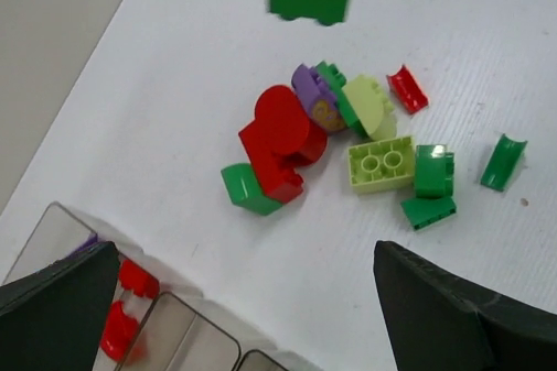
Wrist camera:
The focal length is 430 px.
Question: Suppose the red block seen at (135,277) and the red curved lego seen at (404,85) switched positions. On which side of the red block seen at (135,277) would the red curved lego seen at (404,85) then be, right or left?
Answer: Left

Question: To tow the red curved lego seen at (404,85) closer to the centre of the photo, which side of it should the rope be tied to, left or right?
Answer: Left

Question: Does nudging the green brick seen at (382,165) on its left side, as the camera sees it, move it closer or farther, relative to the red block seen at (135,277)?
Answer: Farther

